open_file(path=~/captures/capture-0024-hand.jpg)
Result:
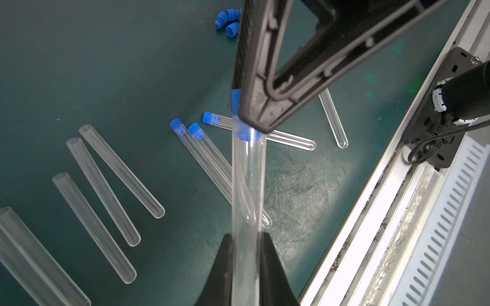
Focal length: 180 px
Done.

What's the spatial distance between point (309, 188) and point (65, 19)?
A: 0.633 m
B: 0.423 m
B
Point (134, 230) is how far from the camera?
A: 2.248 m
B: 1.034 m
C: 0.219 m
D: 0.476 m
C
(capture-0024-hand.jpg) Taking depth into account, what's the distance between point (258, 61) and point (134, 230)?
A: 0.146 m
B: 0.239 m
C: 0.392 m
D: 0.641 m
B
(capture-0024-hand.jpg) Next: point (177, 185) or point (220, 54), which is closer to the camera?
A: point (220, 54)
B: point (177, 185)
B
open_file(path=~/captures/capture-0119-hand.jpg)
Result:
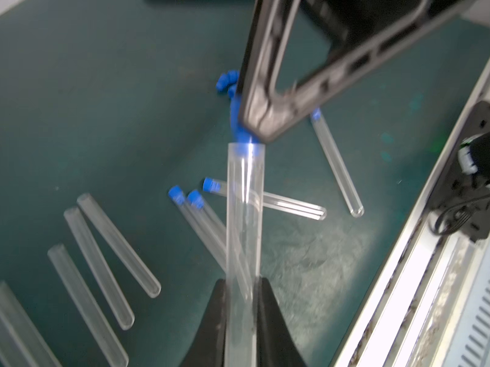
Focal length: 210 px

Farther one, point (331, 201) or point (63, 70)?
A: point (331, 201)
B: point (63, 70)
B
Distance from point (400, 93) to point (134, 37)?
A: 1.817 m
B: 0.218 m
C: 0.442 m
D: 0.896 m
C
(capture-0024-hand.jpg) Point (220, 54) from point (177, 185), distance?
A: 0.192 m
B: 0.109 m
A
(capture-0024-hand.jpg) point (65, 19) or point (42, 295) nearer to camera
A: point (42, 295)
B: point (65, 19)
A
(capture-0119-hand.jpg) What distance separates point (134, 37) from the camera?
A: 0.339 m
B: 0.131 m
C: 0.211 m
A
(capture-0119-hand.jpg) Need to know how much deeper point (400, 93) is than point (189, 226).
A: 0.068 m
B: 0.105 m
A
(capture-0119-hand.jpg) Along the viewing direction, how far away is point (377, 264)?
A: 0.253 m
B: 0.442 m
A
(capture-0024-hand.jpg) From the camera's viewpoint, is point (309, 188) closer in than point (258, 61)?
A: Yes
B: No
B
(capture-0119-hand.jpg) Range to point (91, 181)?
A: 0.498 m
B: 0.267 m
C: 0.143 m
B
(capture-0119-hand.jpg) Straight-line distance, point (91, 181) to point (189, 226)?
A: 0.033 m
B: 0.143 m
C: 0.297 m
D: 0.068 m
B
